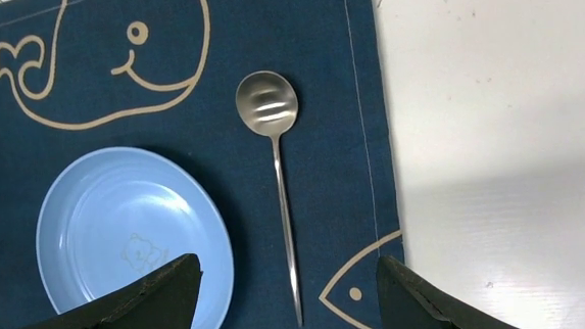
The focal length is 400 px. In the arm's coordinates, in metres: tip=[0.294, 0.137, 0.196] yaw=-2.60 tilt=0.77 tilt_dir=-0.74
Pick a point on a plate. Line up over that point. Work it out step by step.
Plate: at (124, 210)
Spot straight below the gripper: (356, 207)
Error right in the image ~ -0.213 m
Error up in the image ~ -0.009 m
Image right, in the arm's axes = (cos(yaw), sin(yaw)) = (cos(-2.60), sin(-2.60)) = (-0.857, -0.516)
Image up, in the arm's axes = (-sin(yaw), cos(yaw)) = (0.516, -0.857)
Move = error right * image right + error up * image up = -0.213 * (-0.857, -0.516) + (-0.009) * (0.516, -0.857) = (0.178, 0.118) m
Target = tip + move = (0.294, 0.137) + (0.178, 0.118) = (0.472, 0.255) m
Length of the move = sqrt(0.178**2 + 0.118**2) = 0.214 m
Lined up before the move (within 0.02 m)? 0.214 >= 0.02, so no
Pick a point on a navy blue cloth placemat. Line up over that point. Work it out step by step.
Navy blue cloth placemat: at (133, 58)
Spot straight below the gripper: (356, 207)
Error right in the image ~ -0.197 m
Error up in the image ~ 0.125 m
Image right, in the arm's axes = (cos(yaw), sin(yaw)) = (cos(-2.60), sin(-2.60)) = (-0.857, -0.516)
Image up, in the arm's axes = (-sin(yaw), cos(yaw)) = (0.516, -0.857)
Move = error right * image right + error up * image up = -0.197 * (-0.857, -0.516) + 0.125 * (0.516, -0.857) = (0.233, -0.005) m
Target = tip + move = (0.294, 0.137) + (0.233, -0.005) = (0.527, 0.132) m
Length of the move = sqrt(0.233**2 + (-0.005)**2) = 0.233 m
Lined up before the move (within 0.02 m)? 0.233 >= 0.02, so no
